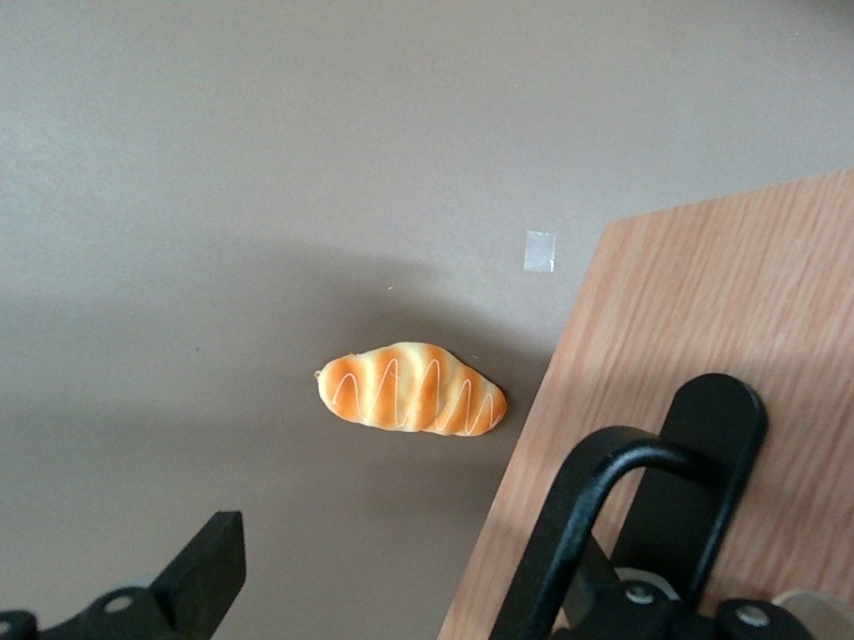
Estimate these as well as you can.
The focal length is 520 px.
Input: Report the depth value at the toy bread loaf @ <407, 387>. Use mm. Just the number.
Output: 341
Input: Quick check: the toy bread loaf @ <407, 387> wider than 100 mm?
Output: nope
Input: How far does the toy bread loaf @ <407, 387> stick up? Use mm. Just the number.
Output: 37
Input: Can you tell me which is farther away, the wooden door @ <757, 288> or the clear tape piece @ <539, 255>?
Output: clear tape piece
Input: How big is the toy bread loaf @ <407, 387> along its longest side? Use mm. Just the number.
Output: 130
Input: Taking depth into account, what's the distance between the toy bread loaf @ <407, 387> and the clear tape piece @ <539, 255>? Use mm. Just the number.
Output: 147
